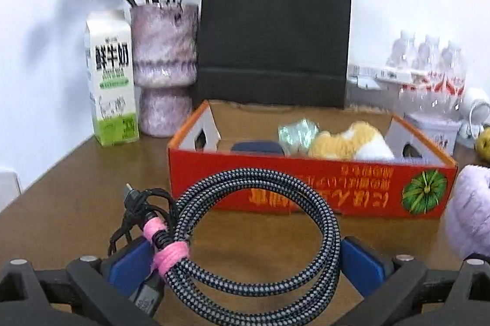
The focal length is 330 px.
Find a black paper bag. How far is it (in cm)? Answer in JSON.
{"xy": [272, 38], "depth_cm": 51.7}
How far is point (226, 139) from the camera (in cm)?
56.4
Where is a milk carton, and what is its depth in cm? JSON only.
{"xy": [107, 37], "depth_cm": 47.4}
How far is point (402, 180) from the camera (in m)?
0.33
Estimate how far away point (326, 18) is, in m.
0.49
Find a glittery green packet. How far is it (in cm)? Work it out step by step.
Position in the image: (296, 137)
Opposite edges: (281, 145), (318, 131)
Size in the image = sqrt((318 - 281)**2 + (145 - 131)**2) = 40 px
True size ~ 5.8 cm
Distance = focal length * true size / size in the image = 330 * 5.8 / 40 = 47.9 cm
